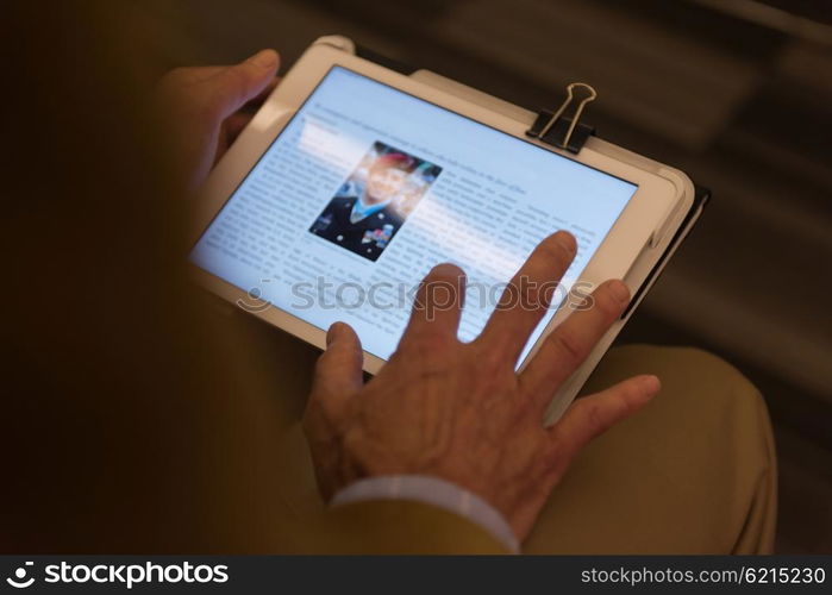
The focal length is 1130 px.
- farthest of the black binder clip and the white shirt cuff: the black binder clip
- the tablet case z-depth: 660mm
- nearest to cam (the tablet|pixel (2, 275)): pixel (2, 275)
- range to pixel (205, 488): 398mm
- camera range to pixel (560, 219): 648mm
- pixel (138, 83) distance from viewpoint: 372mm
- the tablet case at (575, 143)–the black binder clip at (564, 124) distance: 16mm
